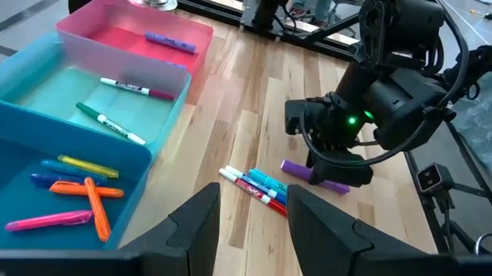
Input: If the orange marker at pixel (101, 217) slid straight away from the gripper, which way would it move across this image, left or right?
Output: left
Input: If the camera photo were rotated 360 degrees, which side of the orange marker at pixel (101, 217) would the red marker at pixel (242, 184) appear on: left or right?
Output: right
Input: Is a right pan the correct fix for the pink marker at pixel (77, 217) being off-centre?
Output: no
